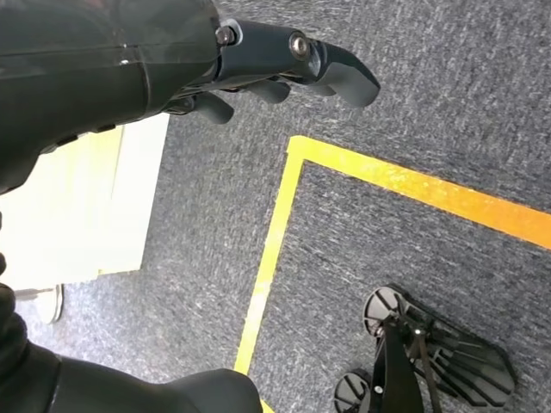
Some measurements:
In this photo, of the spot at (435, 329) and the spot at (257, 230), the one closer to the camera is the spot at (435, 329).
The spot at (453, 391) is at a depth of 24.2 inches.
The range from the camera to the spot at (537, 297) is 21.9 inches.
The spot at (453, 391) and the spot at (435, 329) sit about 4.1 inches from each other.
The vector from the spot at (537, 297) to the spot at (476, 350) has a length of 5.0 inches.
